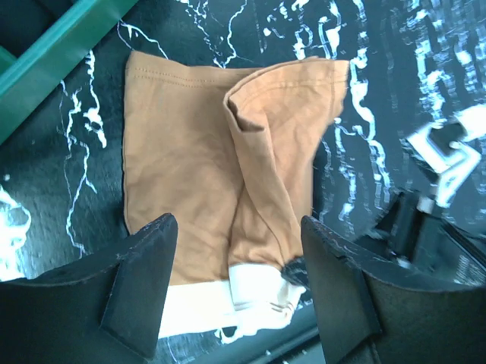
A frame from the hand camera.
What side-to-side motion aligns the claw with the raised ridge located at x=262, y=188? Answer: Estimate: 16 millimetres to the right.
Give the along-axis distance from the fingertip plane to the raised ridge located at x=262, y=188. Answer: 68 millimetres more.
